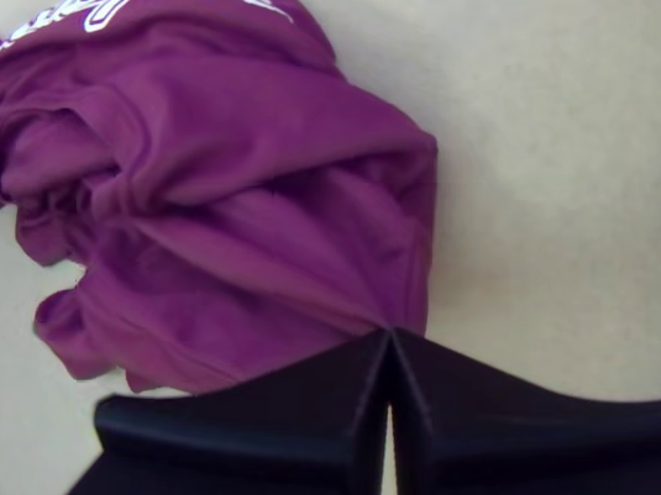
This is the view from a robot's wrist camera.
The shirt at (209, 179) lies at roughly 144 mm from the camera.
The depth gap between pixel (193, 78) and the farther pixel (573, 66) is 33 mm.
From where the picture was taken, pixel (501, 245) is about 187 mm away.
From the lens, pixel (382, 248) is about 145 mm away.
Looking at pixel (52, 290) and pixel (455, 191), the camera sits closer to pixel (455, 191).
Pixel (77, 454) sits 239 mm from the camera.
